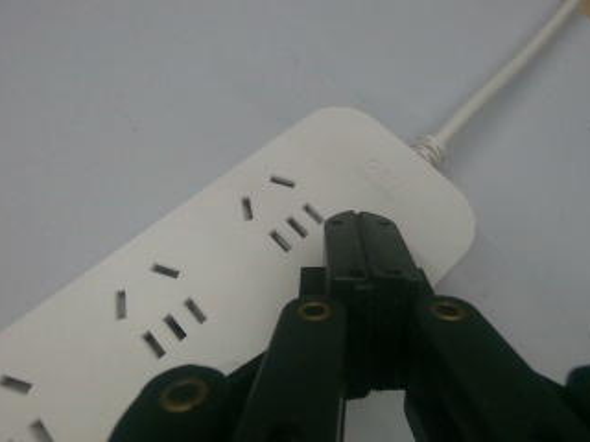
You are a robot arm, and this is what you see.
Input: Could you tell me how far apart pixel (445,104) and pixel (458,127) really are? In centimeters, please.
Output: 3.0
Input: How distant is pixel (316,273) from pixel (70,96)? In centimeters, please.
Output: 14.8
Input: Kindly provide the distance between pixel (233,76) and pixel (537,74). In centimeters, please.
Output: 14.3
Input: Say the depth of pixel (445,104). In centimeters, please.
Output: 17.7
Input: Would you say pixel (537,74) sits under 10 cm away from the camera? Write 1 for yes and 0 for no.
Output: 0
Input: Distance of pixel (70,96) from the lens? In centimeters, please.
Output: 17.8
